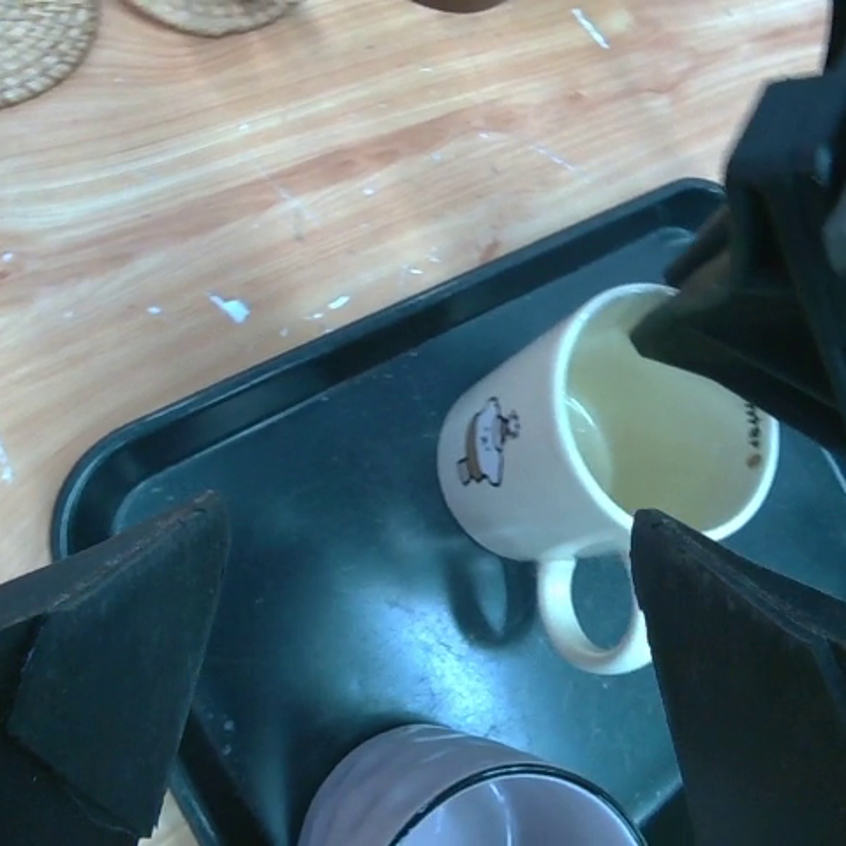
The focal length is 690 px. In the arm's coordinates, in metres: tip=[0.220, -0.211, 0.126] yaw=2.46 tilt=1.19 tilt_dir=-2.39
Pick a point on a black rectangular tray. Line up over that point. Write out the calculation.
Black rectangular tray: pixel (367, 621)
Spot straight below the gripper: (326, 562)
Gap right in the image ≈ 0.016 m
Gap up in the image ≈ -0.020 m
Image right, in the arm's axes = (cos(yaw), sin(yaw)) = (cos(2.46), sin(2.46)) = (-0.777, 0.630)
Image up, in the arm's axes = (-sin(yaw), cos(yaw)) = (-0.630, -0.777)
Move = gap right × image right + gap up × image up = 0.016 × (-0.777, 0.630) + (-0.020) × (-0.630, -0.777) = (0.000, 0.026) m
Target = tip + move = (0.220, -0.211) + (0.000, 0.026) = (0.220, -0.185) m
Length of the move = √(0.000² + 0.026²) = 0.026 m
Lined up to begin with (within 0.02 m)? 0.026 ≥ 0.02, so no
